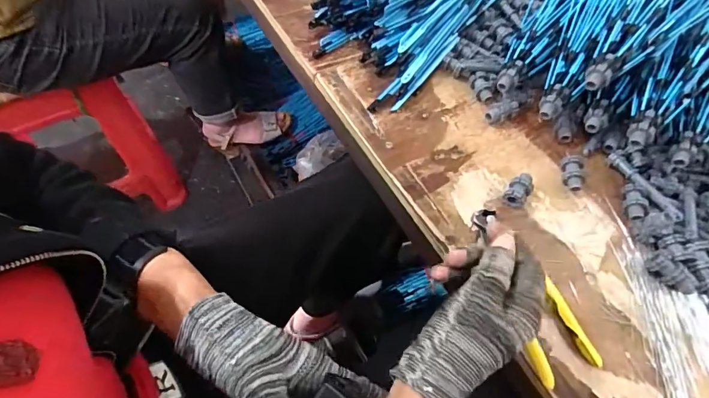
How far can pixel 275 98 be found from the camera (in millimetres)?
1468

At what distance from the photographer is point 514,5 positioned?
0.604 meters

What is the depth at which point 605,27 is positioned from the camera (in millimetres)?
484

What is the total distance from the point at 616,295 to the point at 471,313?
224 millimetres

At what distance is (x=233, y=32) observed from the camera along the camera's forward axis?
1416 millimetres

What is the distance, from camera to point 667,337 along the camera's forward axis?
40.3 centimetres

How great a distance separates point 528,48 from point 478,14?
3.89 inches

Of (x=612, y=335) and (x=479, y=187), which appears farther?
(x=479, y=187)

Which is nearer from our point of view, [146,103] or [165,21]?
[165,21]

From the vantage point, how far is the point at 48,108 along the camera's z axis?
2.818ft

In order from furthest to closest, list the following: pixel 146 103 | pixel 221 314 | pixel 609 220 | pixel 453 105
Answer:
pixel 146 103, pixel 453 105, pixel 609 220, pixel 221 314

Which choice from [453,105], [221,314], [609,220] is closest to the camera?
[221,314]

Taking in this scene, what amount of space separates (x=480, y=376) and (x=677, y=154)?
0.347 m

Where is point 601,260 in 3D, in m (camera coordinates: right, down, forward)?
(0.246, 0.061, 0.438)

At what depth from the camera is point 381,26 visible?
20.99 inches

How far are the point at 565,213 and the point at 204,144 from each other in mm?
1201

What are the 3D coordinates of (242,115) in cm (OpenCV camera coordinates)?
(-30.6, -22.9, 120.0)

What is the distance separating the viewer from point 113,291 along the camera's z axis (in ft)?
1.072

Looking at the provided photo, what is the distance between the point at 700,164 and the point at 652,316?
0.647ft

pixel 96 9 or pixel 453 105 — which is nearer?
pixel 453 105

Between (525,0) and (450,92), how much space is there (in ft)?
0.657

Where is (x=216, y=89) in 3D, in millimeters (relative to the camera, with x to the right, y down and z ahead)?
(-302, -240, 961)

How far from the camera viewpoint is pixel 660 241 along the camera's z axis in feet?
1.451
